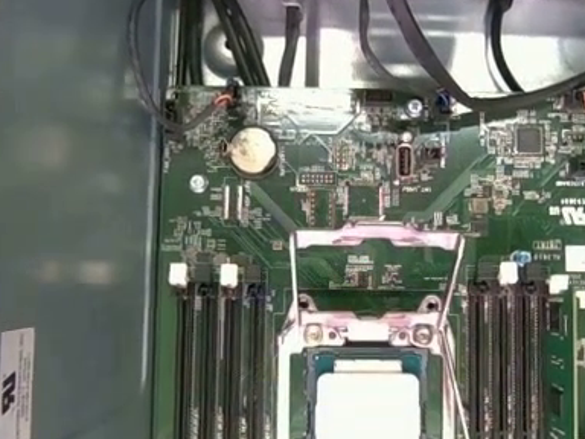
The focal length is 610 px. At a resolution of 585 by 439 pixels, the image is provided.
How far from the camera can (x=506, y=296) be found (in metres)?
0.25

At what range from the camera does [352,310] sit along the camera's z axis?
259 millimetres

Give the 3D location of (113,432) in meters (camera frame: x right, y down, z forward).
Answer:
(-0.064, 0.076, 0.220)

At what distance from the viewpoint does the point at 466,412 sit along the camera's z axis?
25.0 centimetres

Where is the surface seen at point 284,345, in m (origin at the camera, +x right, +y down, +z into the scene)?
(-0.003, 0.054, 0.258)

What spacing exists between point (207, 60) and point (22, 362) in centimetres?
17.8

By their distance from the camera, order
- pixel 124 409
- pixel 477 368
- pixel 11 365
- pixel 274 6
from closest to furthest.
1. pixel 11 365
2. pixel 124 409
3. pixel 477 368
4. pixel 274 6

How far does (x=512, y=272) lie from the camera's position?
24.0 centimetres

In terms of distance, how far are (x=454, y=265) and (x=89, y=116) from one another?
0.16m

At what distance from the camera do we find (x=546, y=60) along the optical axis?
0.920ft

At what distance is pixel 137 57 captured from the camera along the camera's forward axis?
236mm

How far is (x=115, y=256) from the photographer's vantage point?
224mm

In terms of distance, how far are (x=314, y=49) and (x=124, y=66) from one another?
9.6 centimetres

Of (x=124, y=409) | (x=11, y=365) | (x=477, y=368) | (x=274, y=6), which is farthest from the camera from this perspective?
(x=274, y=6)

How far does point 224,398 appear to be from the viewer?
25.4cm

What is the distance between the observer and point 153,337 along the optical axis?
0.857 ft

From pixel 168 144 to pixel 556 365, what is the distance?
0.19 m

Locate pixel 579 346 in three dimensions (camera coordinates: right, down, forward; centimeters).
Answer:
(12.6, 5.6, 25.2)

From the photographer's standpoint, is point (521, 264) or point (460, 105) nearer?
point (521, 264)

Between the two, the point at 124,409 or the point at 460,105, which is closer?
the point at 124,409

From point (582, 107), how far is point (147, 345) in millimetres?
217

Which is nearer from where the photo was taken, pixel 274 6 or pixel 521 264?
pixel 521 264

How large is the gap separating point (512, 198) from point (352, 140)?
76mm
